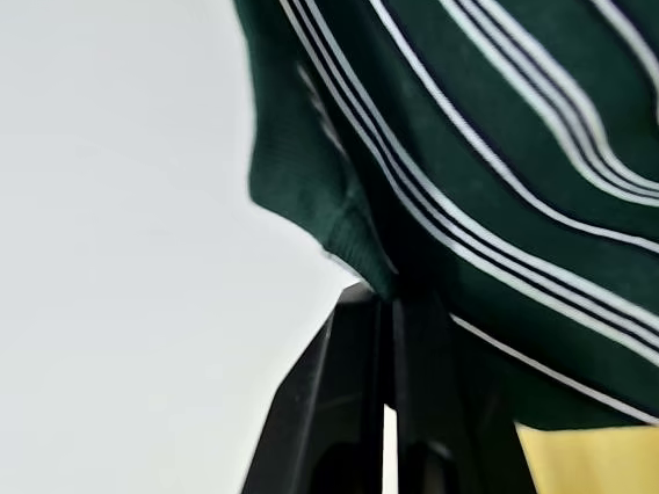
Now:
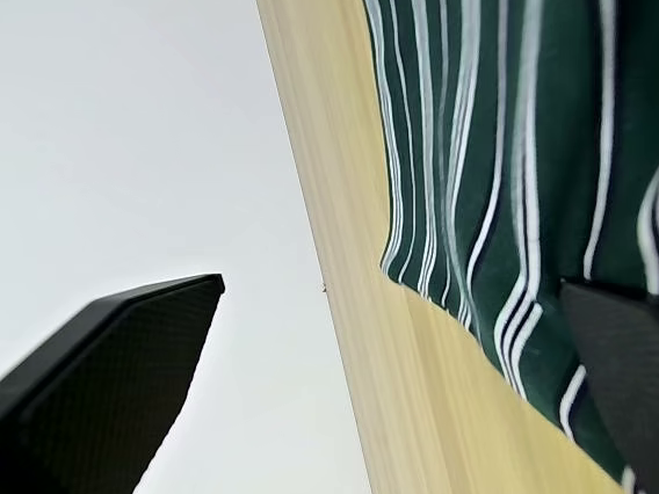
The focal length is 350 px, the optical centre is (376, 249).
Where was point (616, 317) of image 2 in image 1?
on the gripper
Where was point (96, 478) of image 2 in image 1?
on the gripper
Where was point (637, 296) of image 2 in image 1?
on the gripper
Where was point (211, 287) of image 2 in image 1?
on the gripper
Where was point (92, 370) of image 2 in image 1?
on the gripper
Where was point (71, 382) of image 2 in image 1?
on the gripper
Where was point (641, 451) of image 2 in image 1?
on the gripper
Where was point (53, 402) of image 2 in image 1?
on the gripper
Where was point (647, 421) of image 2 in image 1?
on the gripper
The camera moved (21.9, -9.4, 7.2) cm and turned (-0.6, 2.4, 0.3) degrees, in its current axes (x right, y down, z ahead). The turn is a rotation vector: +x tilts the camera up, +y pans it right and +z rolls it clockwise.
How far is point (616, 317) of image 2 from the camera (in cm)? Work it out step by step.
In image 1: it moves with the camera, so can't triangulate
Depth by eye ~ 6.5 cm
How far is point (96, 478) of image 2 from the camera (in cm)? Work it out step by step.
In image 1: it moves with the camera, so can't triangulate
Depth by eye ~ 5.3 cm
